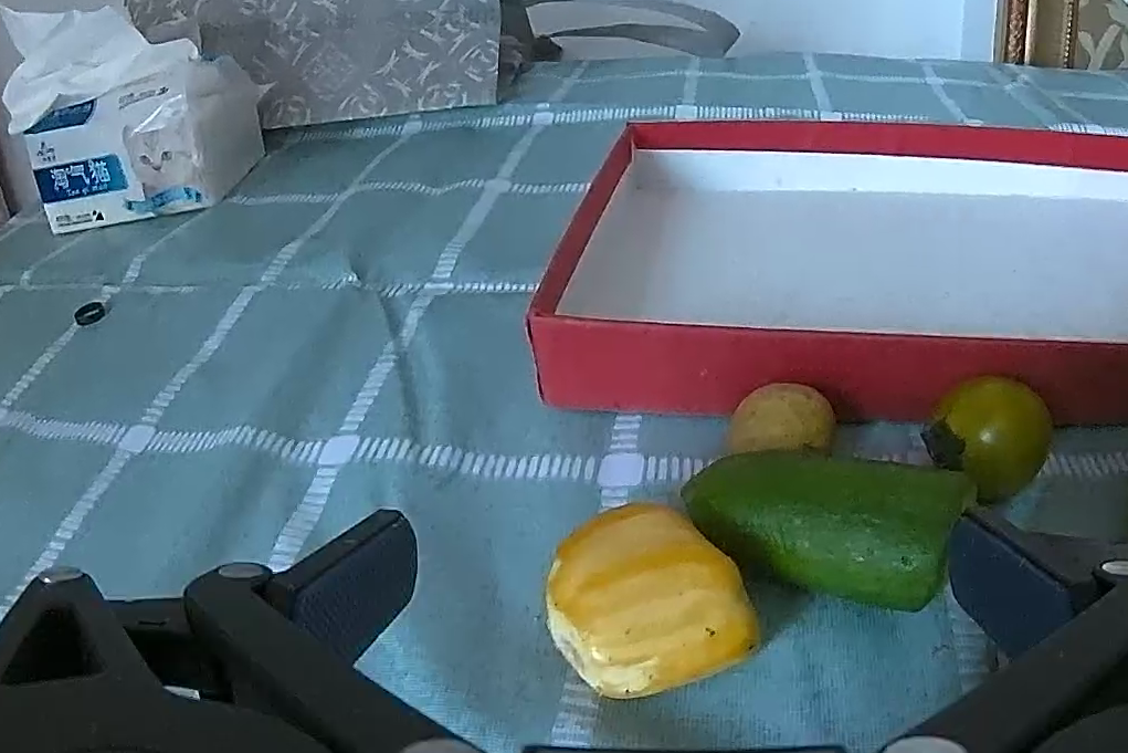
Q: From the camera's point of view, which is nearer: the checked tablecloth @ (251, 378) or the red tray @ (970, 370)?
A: the red tray
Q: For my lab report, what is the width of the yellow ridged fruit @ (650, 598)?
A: 4.2 cm
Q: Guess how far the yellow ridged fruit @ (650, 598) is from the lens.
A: 16.7 cm
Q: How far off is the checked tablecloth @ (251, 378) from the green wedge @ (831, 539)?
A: 21.7 cm
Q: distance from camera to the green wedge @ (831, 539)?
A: 17.8 cm
